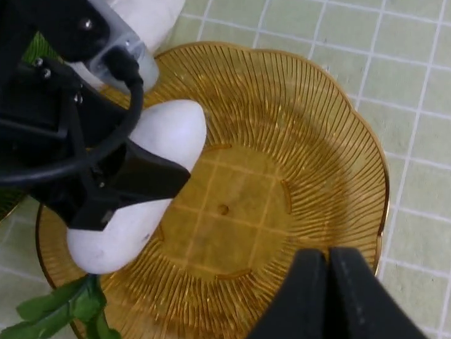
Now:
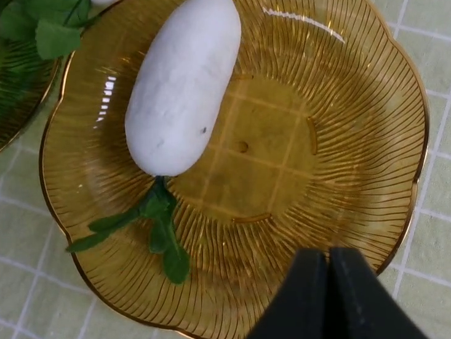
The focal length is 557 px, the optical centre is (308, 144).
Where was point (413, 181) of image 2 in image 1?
[378, 234]
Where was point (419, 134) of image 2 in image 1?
[382, 192]
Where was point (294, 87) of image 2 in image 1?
[269, 154]
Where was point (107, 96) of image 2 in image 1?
hidden
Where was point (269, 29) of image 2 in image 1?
[245, 103]
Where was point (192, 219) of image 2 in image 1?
[178, 279]
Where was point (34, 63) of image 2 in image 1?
hidden
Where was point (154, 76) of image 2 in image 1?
hidden
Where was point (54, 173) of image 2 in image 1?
[50, 241]
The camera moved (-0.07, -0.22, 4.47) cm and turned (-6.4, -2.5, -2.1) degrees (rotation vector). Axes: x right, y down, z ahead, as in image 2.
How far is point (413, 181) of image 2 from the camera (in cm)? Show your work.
Same point in image 1: (378, 234)
Lens distortion: small
With the camera's turn undone = (378, 234) rotated by (6.4, 2.5, 2.1) degrees = (400, 174)
Parallax in x = 400 - 413 = -13 px
Pixels from centre = 400 - 308 = 92 px
Depth = (focal length × move right - pixels from centre × move ahead) / parallax = (557 × (-0.07) - 92 × 4.47) / (-13) = (-38.99 - 411.24) / (-13) = -450.23 / (-13) = 34.6 cm
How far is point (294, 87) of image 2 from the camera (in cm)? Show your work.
Same point in image 1: (269, 154)
Lens distortion: small
With the camera's turn undone = (269, 154) rotated by (6.4, 2.5, 2.1) degrees = (294, 91)
Parallax in y = 91 - 87 = 4 px, too small to triangulate
Depth by eye ≈ 39.8 cm
